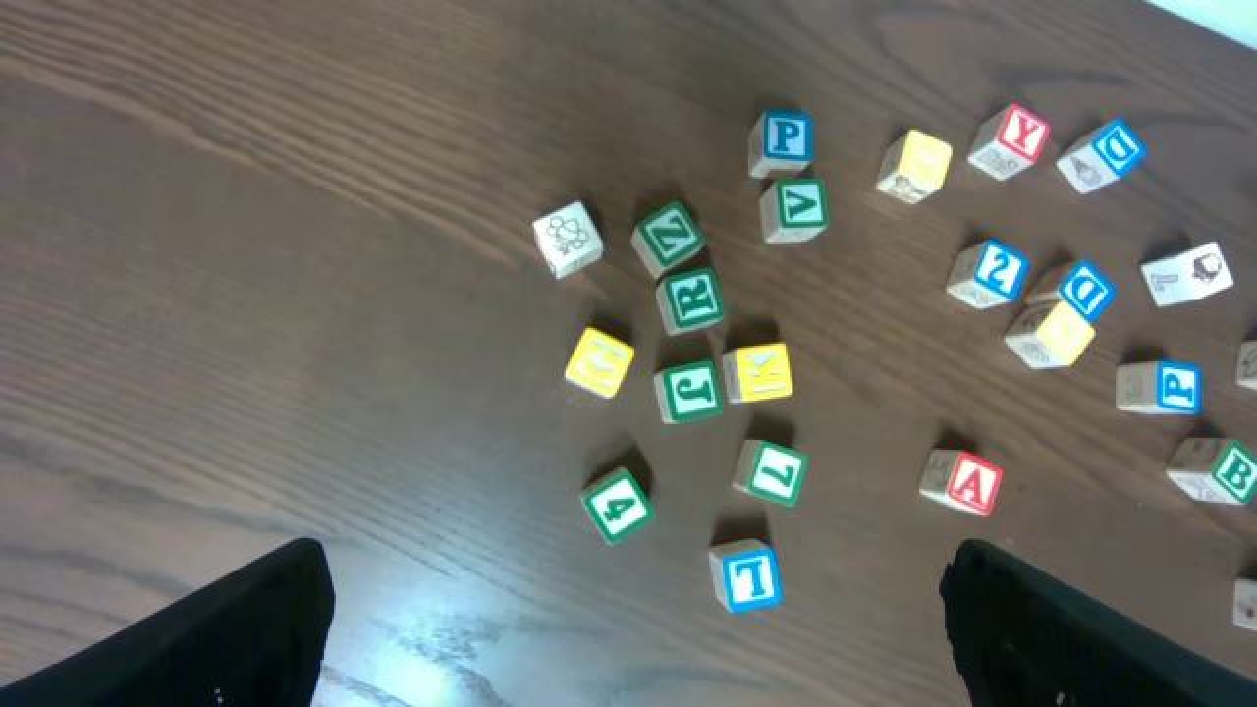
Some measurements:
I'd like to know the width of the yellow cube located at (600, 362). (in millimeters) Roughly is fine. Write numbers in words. Thirty millimetres.
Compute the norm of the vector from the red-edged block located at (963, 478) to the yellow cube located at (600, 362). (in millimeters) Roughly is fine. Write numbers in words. Two hundred twenty-two millimetres.
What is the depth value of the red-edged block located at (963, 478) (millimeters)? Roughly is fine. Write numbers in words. Three hundred seventy millimetres.
